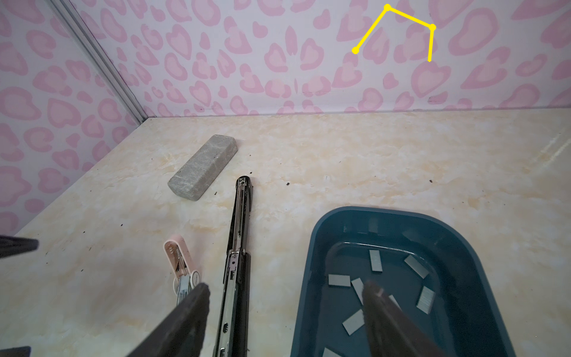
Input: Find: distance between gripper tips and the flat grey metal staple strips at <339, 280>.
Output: about 0.190m
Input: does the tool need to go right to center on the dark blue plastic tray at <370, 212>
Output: yes
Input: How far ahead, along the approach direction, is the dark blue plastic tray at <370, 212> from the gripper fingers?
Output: about 0.141m
